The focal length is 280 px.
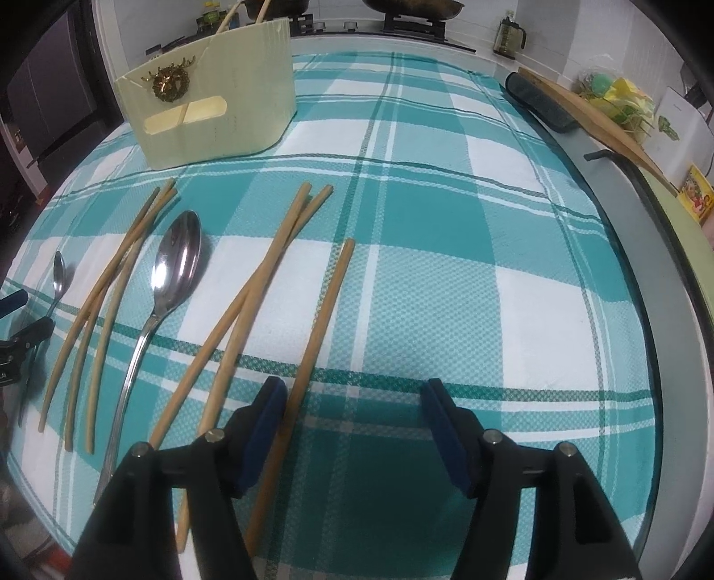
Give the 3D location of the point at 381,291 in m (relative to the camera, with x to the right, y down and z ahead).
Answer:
(0.015, -0.009, 0.143)

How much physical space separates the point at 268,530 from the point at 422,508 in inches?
2.72

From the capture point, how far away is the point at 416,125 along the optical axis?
0.235 m

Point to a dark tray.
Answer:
[544, 103]

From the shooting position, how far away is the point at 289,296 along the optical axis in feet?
0.468

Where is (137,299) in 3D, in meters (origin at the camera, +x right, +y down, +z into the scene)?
(-0.143, -0.006, 0.141)

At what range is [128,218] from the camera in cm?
17.9

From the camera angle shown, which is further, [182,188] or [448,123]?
[448,123]

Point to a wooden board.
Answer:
(593, 116)

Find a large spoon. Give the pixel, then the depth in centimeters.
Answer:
[176, 263], 13.3 centimeters

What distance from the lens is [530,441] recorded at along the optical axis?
0.104 meters

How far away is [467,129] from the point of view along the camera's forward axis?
0.788 ft

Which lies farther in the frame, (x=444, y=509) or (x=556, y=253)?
(x=556, y=253)

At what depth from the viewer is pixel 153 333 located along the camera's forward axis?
13.0 cm

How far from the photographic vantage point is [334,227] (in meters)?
0.164

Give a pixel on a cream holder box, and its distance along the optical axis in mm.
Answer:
(209, 98), 151 mm

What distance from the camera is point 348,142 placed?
0.701ft

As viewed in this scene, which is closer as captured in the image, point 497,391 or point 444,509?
point 444,509

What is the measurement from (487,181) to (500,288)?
11.1 centimetres

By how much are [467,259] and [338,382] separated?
0.104 m

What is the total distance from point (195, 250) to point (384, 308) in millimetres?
113
